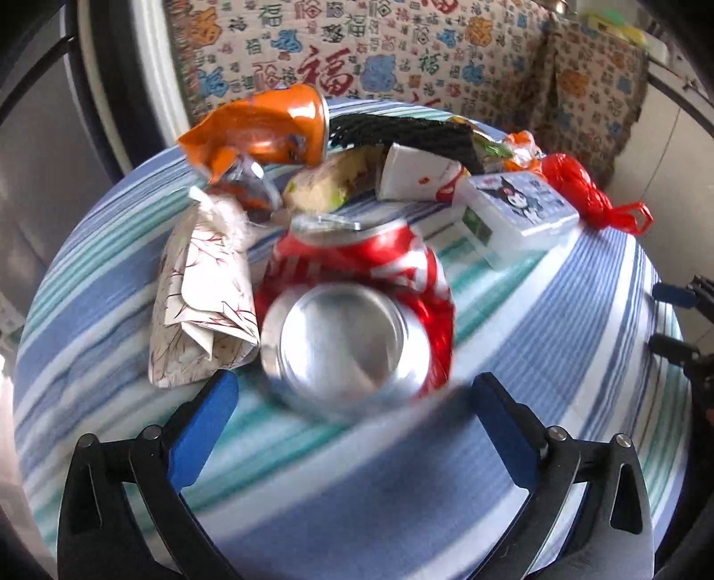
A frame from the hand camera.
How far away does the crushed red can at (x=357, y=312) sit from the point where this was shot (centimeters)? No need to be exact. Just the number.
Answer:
10
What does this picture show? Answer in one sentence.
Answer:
A gripper is reaching toward a crushed can among assorted litter and small items on a table with a striped cloth.
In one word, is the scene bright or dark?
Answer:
Bright
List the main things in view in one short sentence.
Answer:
There is a crushed red can, a crumpled paper packet, an orange container, a paper cup, a clear plastic box, a red bundle and a striped cloth.
